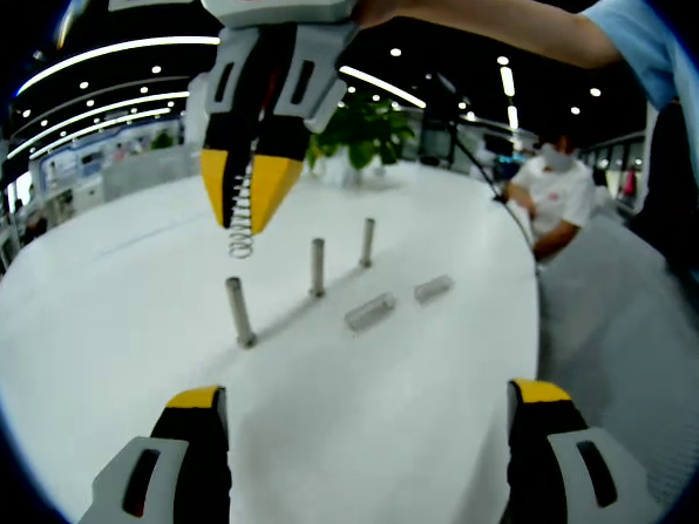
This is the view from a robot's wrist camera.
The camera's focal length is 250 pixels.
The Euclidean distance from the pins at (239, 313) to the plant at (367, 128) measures 23 inches.
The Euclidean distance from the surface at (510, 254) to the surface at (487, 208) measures 16 inches.
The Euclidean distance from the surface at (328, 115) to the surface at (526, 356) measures 10 inches.
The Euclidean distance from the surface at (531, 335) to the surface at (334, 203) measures 18 inches.
